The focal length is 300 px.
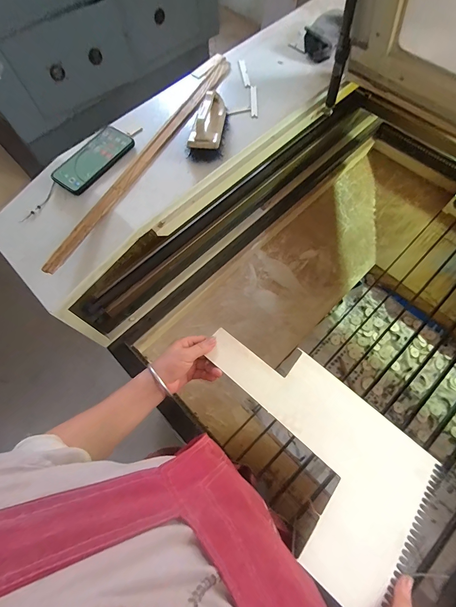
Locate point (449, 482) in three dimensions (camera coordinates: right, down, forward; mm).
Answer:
(638, 516, 856)

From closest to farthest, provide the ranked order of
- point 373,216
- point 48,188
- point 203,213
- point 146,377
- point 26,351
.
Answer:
point 146,377 < point 48,188 < point 203,213 < point 373,216 < point 26,351

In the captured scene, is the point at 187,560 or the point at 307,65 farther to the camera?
the point at 307,65

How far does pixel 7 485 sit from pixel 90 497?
6.1 cm

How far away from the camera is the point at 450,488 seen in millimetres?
843

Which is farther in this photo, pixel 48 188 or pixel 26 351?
pixel 26 351

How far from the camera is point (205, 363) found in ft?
1.85

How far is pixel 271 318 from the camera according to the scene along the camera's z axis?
36.55 inches

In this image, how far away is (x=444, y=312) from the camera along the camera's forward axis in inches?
38.99

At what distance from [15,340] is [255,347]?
1.49 metres

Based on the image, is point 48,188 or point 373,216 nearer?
point 48,188

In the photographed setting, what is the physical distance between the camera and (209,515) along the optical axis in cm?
27.4

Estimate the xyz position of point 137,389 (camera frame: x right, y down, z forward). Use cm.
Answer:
(-14.8, 14.0, 48.4)

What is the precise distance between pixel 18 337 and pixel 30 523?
1808mm

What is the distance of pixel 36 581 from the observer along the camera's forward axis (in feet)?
0.58

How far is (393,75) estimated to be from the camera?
591 mm

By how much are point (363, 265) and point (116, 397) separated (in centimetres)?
90.1

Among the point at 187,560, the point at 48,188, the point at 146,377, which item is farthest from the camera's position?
the point at 48,188

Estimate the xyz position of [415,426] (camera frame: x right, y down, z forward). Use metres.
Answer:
(0.574, 0.378, 0.911)

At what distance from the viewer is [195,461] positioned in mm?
320

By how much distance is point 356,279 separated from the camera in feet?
3.36

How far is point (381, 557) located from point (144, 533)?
397mm

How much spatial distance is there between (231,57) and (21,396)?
6.326ft
